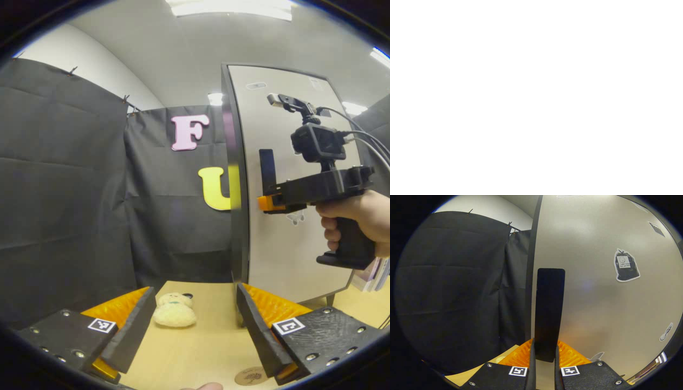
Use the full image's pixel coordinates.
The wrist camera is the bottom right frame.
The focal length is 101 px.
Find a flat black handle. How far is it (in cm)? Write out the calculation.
Position in the image: (548, 312)
Edge pixels: (535, 314), (561, 316)
Size in the image = √((561 - 535)² + (316 - 314)²) = 26 px
Actual size ≈ 3.1 cm
Distance = focal length · actual size / size in the image = 101 · 3.1 / 26 = 12.0 cm
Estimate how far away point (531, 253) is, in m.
0.151
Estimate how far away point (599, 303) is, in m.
0.127
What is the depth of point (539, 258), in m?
0.149
